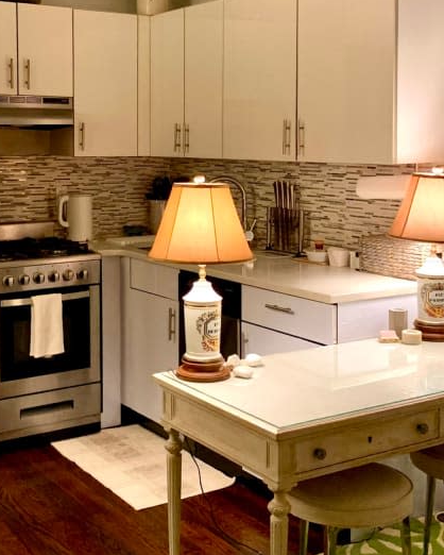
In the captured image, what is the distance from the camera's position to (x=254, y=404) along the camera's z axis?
94.9 inches

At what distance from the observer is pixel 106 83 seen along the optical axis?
14.8 feet

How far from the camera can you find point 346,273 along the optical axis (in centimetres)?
380

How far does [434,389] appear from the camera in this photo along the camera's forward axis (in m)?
2.59

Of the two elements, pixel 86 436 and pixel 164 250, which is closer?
pixel 164 250

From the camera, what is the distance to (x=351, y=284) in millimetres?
3505

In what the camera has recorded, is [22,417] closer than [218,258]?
No

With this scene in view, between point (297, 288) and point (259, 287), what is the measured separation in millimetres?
257

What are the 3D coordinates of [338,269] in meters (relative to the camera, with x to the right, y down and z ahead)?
(0.52, -0.04, 3.91)

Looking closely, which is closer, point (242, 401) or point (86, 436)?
point (242, 401)

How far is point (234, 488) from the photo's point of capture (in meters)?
3.82

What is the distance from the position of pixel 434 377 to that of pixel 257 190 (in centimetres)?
207

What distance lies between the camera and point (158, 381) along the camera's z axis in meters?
2.68

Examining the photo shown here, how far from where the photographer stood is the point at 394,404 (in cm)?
246

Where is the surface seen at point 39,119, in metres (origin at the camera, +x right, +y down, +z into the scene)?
(-0.96, -0.83, 4.35)

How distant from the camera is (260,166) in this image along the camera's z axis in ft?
14.8

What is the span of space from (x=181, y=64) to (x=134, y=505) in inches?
88.1

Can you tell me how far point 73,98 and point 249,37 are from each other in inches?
40.9

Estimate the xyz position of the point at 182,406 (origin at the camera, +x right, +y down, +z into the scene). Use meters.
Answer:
(-0.12, 0.39, 2.64)

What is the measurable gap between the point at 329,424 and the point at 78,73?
2.75 m

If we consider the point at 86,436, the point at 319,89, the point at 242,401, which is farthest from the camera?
the point at 86,436

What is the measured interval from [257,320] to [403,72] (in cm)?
118

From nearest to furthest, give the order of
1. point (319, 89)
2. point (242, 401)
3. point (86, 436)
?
point (242, 401) < point (319, 89) < point (86, 436)
